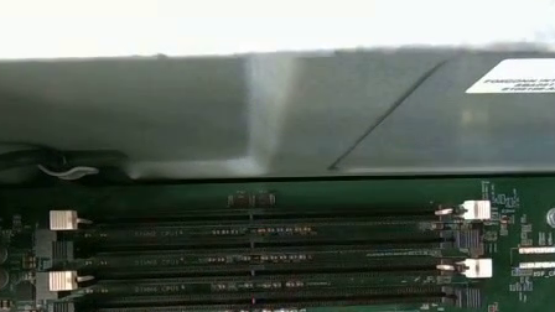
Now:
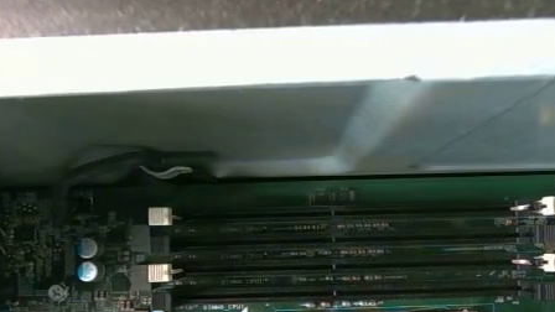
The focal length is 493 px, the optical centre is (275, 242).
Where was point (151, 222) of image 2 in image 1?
[53, 226]
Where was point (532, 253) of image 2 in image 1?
[456, 258]
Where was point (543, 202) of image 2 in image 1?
[464, 206]
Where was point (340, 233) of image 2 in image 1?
[259, 238]
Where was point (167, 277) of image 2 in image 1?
[71, 286]
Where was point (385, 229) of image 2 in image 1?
[307, 234]
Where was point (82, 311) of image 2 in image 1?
out of view
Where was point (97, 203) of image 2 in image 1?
[0, 205]
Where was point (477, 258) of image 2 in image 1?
[401, 263]
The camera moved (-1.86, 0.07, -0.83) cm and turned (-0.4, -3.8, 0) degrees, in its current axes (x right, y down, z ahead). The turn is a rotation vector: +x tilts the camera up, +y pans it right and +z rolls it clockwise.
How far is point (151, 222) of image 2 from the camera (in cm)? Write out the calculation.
In image 1: (53, 226)
Lens distortion: small
Without the rotation = (53, 226) rotated by (0.4, 3.8, 0) degrees = (91, 223)
Shift in x = 91 - 151 = -60 px
Pixels from centre = 91 - 275 = -184 px
Depth = (focal length * move right - pixels from centre * move ahead) / shift = (493 * (-1.86) - (-184) * (-0.83)) / (-60) = (-916.98 - 152.72) / (-60) = -1069.7 / (-60) = 17.8 cm
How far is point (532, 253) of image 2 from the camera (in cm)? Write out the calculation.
In image 1: (456, 258)
Lens distortion: small
Without the rotation = (456, 258) rotated by (0.4, 3.8, 0) degrees = (494, 255)
Shift in x = 494 - 532 = -38 px
Pixels from centre = 494 - 275 = 219 px
Depth = (focal length * move right - pixels from centre * move ahead) / shift = (493 * (-1.86) - 219 * (-0.83)) / (-38) = (-916.98 - (-181.77)) / (-38) = -735.21 / (-38) = 19.3 cm
